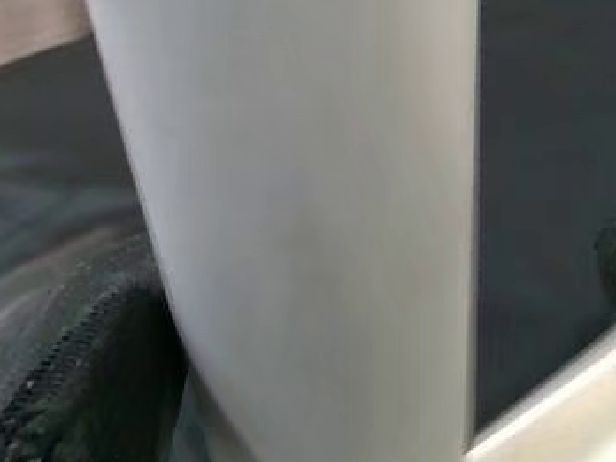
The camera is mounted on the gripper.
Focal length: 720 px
What's the camera-distance offset of pixel (0, 275) beyond pixel (422, 434)? A rough figure will do. Tell me briefly.
Answer:
200 millimeters, approximately.
camera to pixel (202, 381) distance pls
A rough figure will do. Tell me briefly.
Answer:
82 millimeters from the camera.
How far is pixel (202, 381) to pixel (324, 211)? A rough figure will do. Tell me briefly.
Answer:
Best guess: 28 millimeters.
